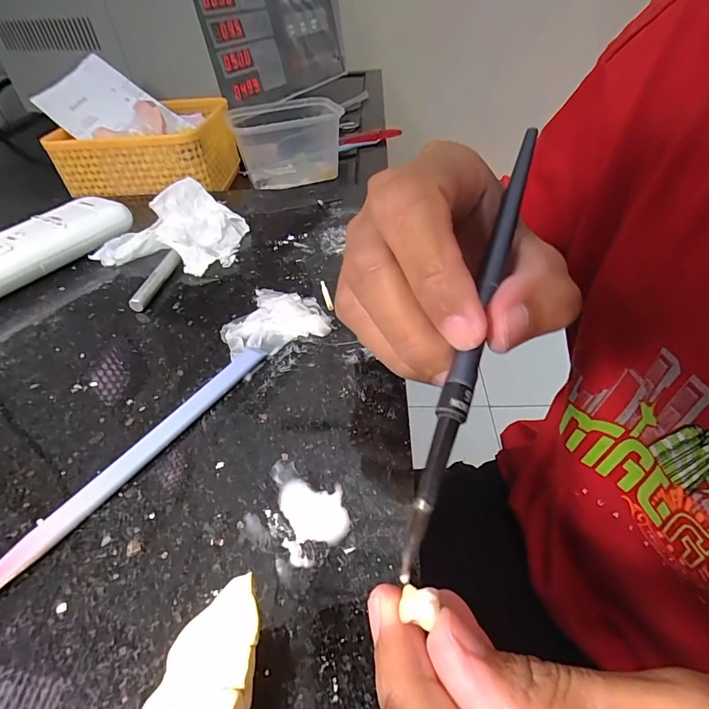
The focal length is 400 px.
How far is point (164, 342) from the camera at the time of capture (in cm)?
20.0

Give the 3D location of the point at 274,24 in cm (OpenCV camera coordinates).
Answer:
(-10.6, -43.8, 53.5)

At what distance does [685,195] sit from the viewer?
0.651 feet

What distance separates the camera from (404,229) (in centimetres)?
10.9

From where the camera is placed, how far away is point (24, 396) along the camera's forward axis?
0.586ft

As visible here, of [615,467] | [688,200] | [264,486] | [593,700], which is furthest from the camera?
[615,467]

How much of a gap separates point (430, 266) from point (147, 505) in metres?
0.122

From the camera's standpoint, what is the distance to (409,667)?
8.8cm

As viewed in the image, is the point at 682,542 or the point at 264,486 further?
the point at 682,542

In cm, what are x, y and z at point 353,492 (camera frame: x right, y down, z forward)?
(0.0, 4.7, 13.7)

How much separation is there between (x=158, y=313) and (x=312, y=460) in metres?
0.131

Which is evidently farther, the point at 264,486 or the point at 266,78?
the point at 266,78

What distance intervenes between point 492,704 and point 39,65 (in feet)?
2.638

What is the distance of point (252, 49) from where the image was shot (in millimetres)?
496

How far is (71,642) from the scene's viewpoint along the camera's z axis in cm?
10.9

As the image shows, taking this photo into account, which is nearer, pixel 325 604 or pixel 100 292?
pixel 325 604

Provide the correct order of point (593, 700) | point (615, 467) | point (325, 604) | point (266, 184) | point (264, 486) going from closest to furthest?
point (593, 700)
point (325, 604)
point (264, 486)
point (615, 467)
point (266, 184)

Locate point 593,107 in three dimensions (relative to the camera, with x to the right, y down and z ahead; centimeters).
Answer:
(14.5, -15.0, 24.5)

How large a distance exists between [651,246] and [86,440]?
0.286 m

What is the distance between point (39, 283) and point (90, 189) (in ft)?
0.491

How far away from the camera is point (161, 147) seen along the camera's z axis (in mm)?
326

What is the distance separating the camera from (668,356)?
21.9 centimetres

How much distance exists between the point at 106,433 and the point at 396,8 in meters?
0.912
